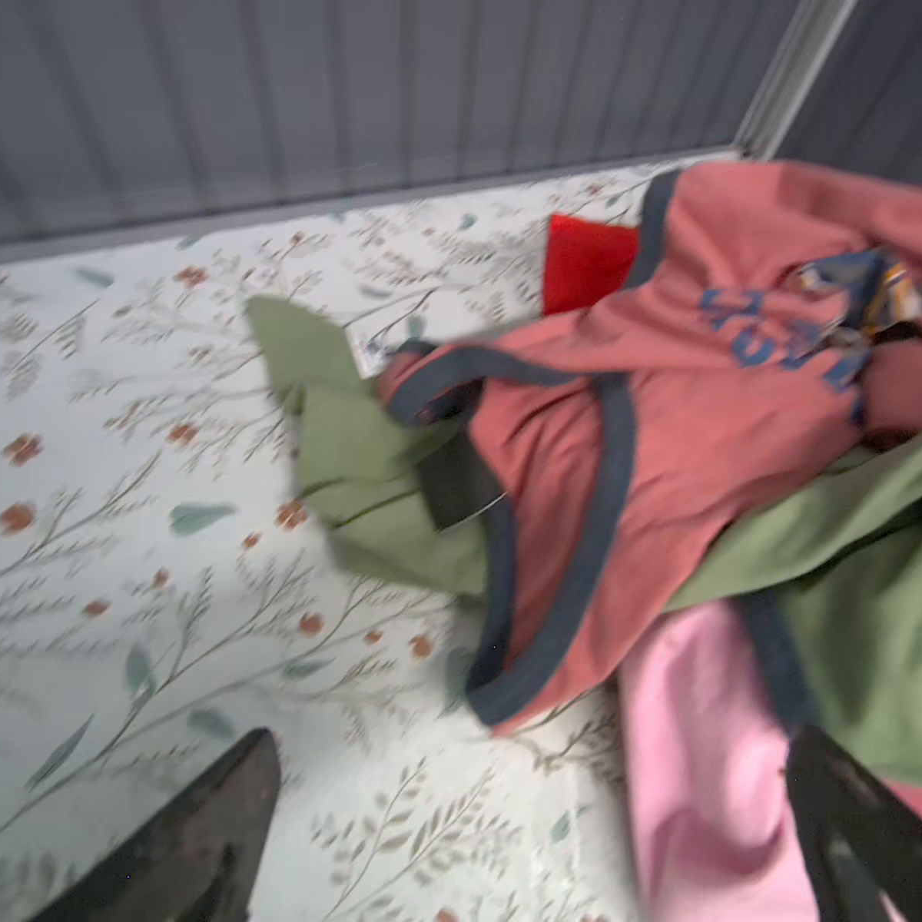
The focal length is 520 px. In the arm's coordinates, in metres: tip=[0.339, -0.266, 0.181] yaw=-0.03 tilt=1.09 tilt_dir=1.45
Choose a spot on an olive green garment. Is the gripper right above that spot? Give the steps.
Olive green garment: at (861, 526)
Spot straight below the gripper: (459, 817)
Gap right in the image ~ 0.118 m
Gap up in the image ~ 0.070 m
Image right, in the arm's axes = (cos(yaw), sin(yaw)) = (cos(-0.03), sin(-0.03)) = (1.000, -0.030)
Image up, in the arm's axes = (-sin(yaw), cos(yaw)) = (0.030, 1.000)
Move = gap right * image right + gap up * image up = 0.118 * (1.000, -0.030) + 0.070 * (0.030, 1.000) = (0.120, 0.066) m
Goal = tip + move = (0.339, -0.266) + (0.120, 0.066) = (0.459, -0.200) m
Distance to move = sqrt(0.120**2 + 0.066**2) = 0.137 m
Lined up (within 0.02 m)? 0.137 >= 0.02, so no
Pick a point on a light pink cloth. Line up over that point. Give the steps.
Light pink cloth: at (718, 853)
Spot straight below the gripper: (459, 817)
Gap right in the image ~ 0.095 m
Gap up in the image ~ -0.013 m
Image right, in the arm's axes = (cos(yaw), sin(yaw)) = (cos(-0.03), sin(-0.03)) = (1.000, -0.030)
Image up, in the arm's axes = (-sin(yaw), cos(yaw)) = (0.030, 1.000)
Move = gap right * image right + gap up * image up = 0.095 * (1.000, -0.030) + (-0.013) * (0.030, 1.000) = (0.095, -0.016) m
Goal = tip + move = (0.339, -0.266) + (0.095, -0.016) = (0.434, -0.282) m
Distance to move = sqrt(0.095**2 + (-0.016)**2) = 0.096 m
Lined up before the move (within 0.02 m)? 0.096 >= 0.02, so no
